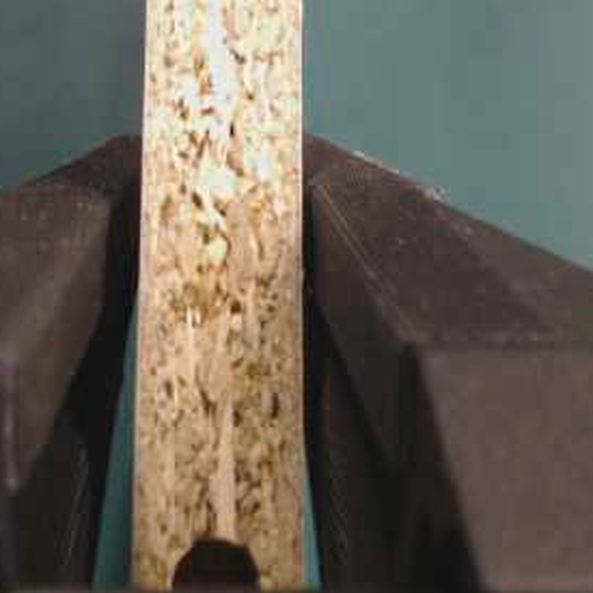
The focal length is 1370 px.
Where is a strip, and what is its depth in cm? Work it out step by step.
Location: (221, 156)
Edge pixels: (145, 102), (300, 102)
Size in pixels = 300 - 145 = 155 px
Real size ≈ 1.5 cm
Depth = focal length · real size / size in pixels = 1370 · 1.5 / 155 = 13.3 cm
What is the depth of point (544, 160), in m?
0.178
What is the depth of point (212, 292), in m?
0.126
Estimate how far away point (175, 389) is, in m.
0.123
